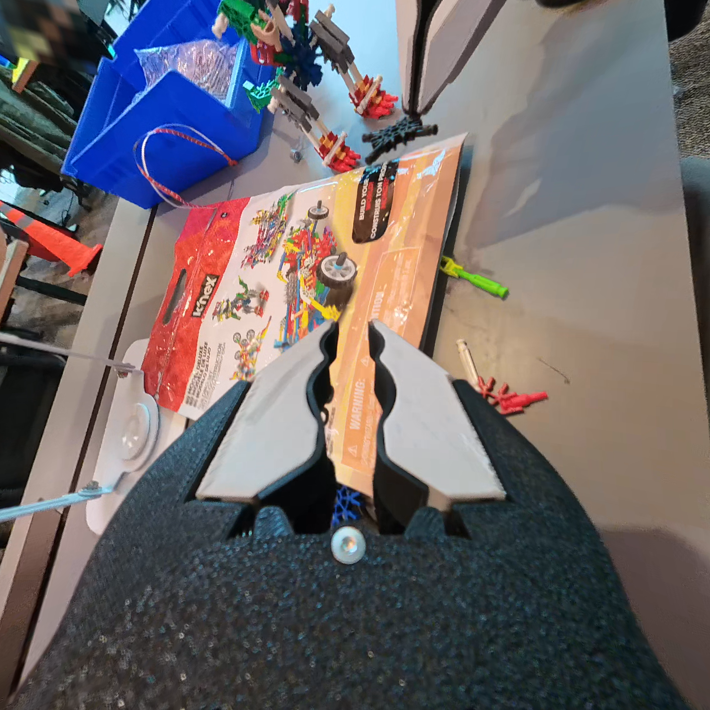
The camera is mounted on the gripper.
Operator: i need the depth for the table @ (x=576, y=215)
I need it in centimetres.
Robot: 17.1 cm.
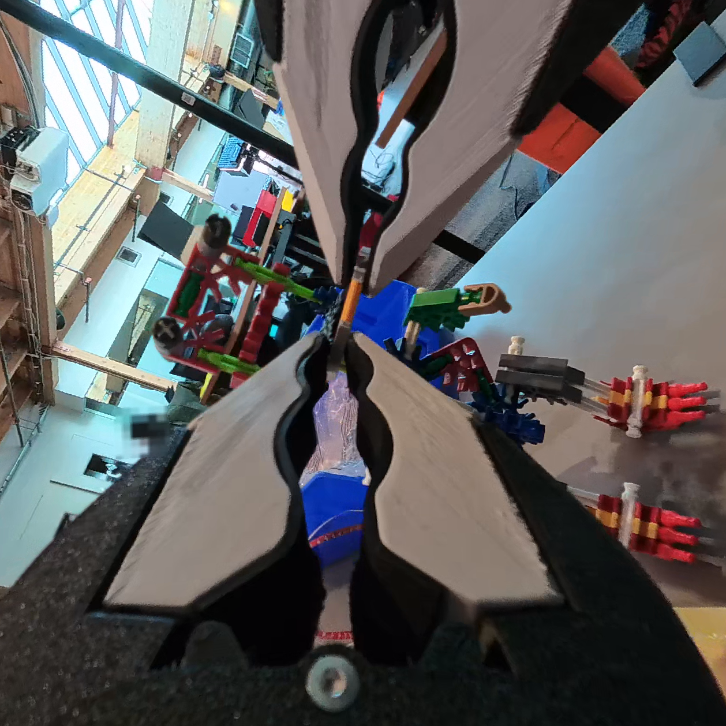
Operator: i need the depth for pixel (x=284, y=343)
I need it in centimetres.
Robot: 301.5 cm.
